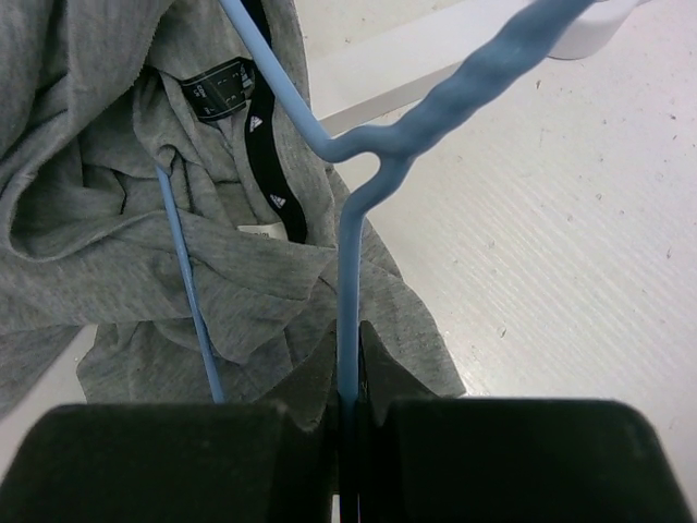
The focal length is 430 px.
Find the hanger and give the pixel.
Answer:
(349, 263)

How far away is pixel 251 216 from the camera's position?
0.569 ft

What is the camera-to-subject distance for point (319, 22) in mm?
214

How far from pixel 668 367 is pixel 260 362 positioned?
0.606 ft

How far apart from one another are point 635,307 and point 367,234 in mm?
132

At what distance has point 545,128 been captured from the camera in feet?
0.688

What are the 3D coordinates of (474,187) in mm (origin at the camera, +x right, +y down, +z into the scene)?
(60, -36, 202)

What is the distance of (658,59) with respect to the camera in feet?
0.722

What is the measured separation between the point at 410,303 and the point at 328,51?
132 mm

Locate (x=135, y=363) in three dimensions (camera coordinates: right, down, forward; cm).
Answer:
(-8.5, 4.0, 16.8)

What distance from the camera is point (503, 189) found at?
0.666 ft

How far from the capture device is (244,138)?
167 millimetres

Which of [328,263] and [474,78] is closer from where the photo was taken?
[474,78]

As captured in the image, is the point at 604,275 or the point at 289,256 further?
the point at 604,275

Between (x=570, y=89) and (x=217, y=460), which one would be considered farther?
(x=570, y=89)

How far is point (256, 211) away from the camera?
0.562ft

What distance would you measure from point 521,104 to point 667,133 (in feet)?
0.254

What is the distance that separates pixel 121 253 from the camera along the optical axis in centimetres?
16.3
